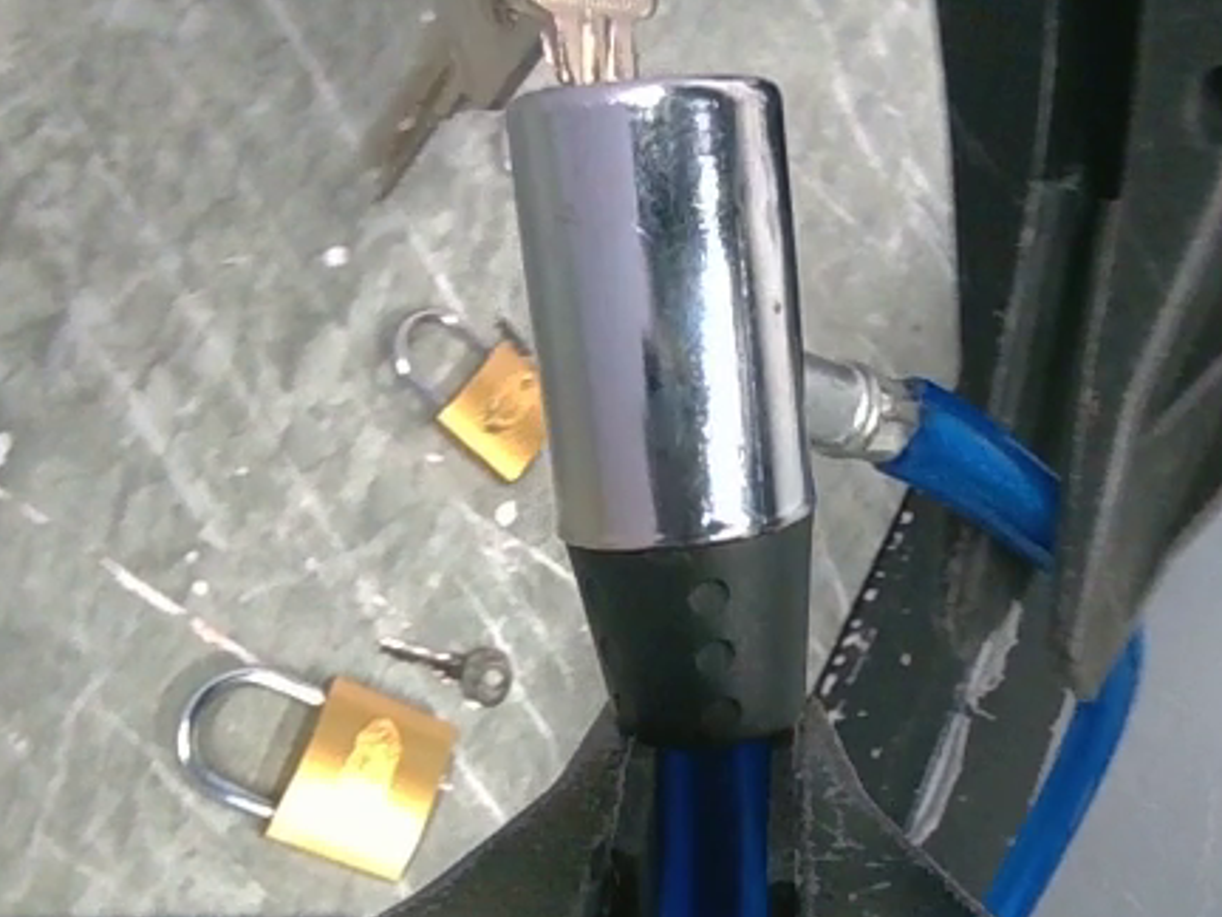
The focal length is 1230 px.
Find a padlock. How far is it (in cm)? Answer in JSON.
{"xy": [360, 791], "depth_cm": 34.2}
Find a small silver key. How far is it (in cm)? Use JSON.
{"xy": [476, 669], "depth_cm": 38.3}
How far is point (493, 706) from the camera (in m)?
0.385
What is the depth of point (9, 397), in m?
0.318
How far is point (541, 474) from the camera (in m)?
0.409
